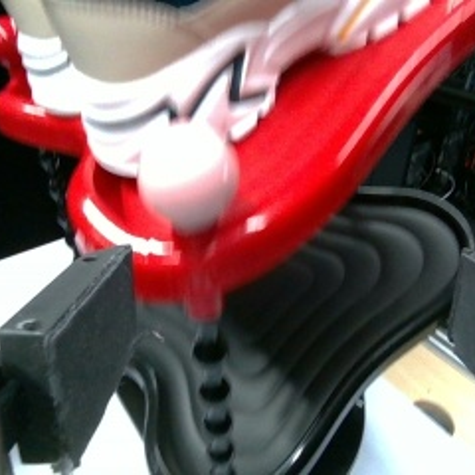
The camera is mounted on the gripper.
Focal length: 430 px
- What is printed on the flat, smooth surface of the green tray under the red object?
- The tray under the red object is black, not green, and its surface has wavy ridges rather than being flat and smooth.
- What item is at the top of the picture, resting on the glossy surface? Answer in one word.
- Shoe
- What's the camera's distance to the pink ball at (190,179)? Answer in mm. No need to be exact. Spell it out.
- One hundred twenty millimetres.
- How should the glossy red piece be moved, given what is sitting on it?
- Slowly and kept level, so nothing slides off.
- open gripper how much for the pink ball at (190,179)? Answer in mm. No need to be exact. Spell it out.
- Twenty-nine millimetres.
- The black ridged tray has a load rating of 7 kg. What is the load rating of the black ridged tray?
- The black ridged tray is rated for a load of 7 kg.
